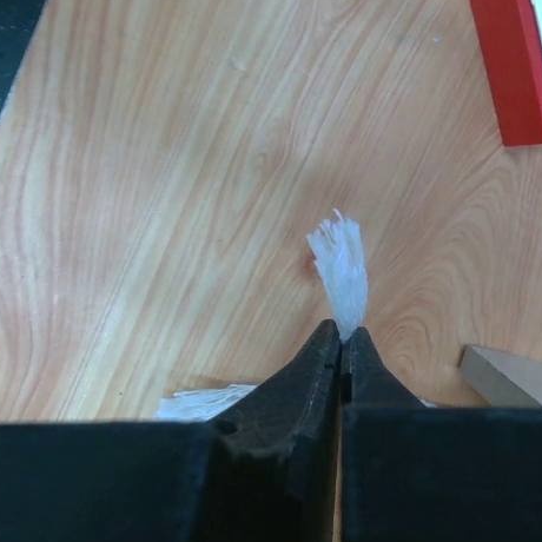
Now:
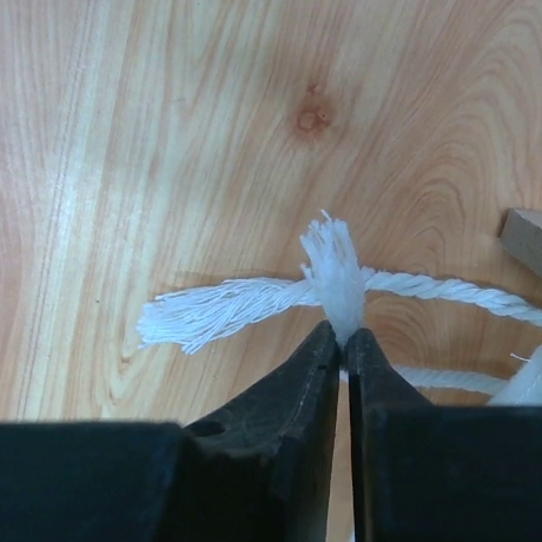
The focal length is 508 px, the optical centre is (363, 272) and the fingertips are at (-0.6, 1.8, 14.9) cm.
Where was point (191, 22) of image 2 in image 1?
[237, 188]
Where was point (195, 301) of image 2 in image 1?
[204, 400]
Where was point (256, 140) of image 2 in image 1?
[271, 276]
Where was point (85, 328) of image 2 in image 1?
[105, 415]
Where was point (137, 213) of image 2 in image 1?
[169, 323]
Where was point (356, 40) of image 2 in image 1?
[356, 210]
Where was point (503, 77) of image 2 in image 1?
[465, 244]
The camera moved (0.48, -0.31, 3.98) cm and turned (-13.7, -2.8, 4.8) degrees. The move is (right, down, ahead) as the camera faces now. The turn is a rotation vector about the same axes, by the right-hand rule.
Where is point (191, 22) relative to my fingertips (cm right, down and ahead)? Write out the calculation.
Match in image 1: (237, 188)
Lens distortion: small
Without the rotation = (237, 188) rotated by (13.7, 2.8, -4.8) degrees = (243, 68)
Parallax in x = 243 - 191 = 52 px
Pixels from centre = 243 - 363 = -120 px
Depth = (focal length · move right - pixels from centre · move ahead) / parallax = (508 · 0.48 - (-120) · 3.98) / 52 = (243.84 - (-477.6)) / 52 = 721.44 / 52 = 13.9 cm
Right of the camera = (x - centre x) · depth / focal length = (191 - 363) · 13.9 / 508 = -4.7 cm
Down from the camera = (y - centre y) · depth / focal length = (22 - 272) · 13.9 / 508 = -6.8 cm
Offset = (right, down, depth) - fingertips = (-4.7, -6.8, 13.9) - (-0.6, 1.8, 14.9) = (-4.1, -8.6, -1.0) cm
Between the fingers? no
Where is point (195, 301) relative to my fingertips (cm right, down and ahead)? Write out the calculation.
Match in image 1: (204, 400)
Lens distortion: small
Without the rotation = (204, 400) rotated by (13.7, 2.8, -4.8) degrees = (241, 286)
Parallax in x = 241 - 195 = 46 px
Pixels from centre = 241 - 363 = -122 px
Depth = (focal length · move right - pixels from centre · move ahead) / parallax = (508 · 0.48 - (-122) · 3.98) / 46 = (243.84 - (-485.56)) / 46 = 729.4 / 46 = 15.9 cm
Right of the camera = (x - centre x) · depth / focal length = (195 - 363) · 15.9 / 508 = -5.3 cm
Down from the camera = (y - centre y) · depth / focal length = (301 - 272) · 15.9 / 508 = 0.9 cm
Offset = (right, down, depth) - fingertips = (-5.3, 0.9, 15.9) - (-0.6, 1.8, 14.9) = (-4.7, -0.9, 1.0) cm
Between the fingers? maybe
